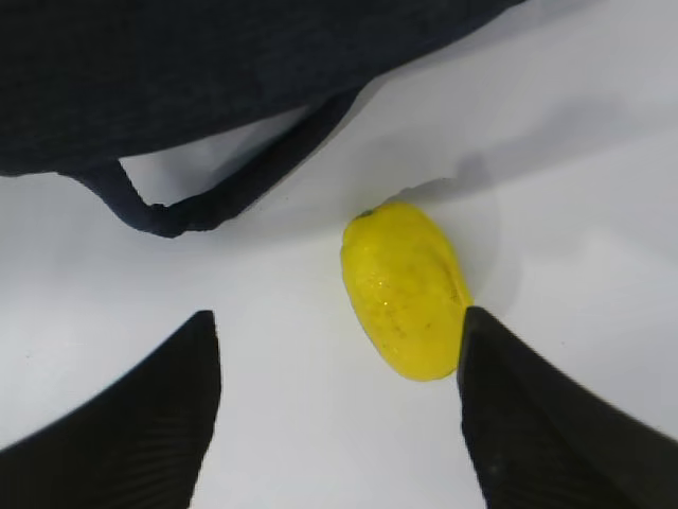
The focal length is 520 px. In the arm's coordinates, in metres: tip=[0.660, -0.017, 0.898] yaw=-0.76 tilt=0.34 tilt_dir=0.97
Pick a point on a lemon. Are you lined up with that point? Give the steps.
Lemon: pixel (405, 292)
Spot straight below the gripper: (343, 282)
Error right in the image ≈ 0.023 m
Error up in the image ≈ -0.002 m
Image right, in the arm's axes = (cos(yaw), sin(yaw)) = (cos(-0.76), sin(-0.76)) = (0.725, -0.689)
Image up, in the arm's axes = (-sin(yaw), cos(yaw)) = (0.689, 0.725)
Move = error right × image right + error up × image up = 0.023 × (0.725, -0.689) + (-0.002) × (0.689, 0.725) = (0.015, -0.017) m
Goal = tip + move = (0.660, -0.017) + (0.015, -0.017) = (0.675, -0.034) m
Distance to move = √(0.015² + (-0.017)²) = 0.023 m
Lined up (within 0.02 m)? 0.023 ≥ 0.02, so no
